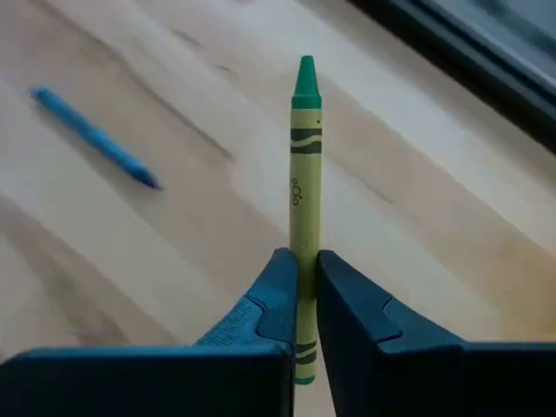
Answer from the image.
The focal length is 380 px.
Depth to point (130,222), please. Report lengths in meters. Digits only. 0.196
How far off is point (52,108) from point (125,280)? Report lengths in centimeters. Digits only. 10.6
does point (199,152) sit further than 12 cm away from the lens yep
